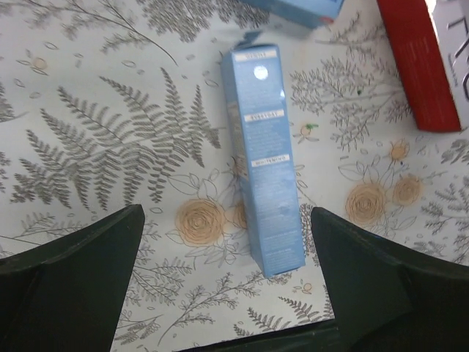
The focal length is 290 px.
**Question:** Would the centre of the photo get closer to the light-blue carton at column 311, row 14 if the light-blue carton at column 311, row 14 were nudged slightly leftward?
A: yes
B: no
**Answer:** A

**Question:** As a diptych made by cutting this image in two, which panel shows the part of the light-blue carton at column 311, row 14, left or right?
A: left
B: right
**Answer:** B

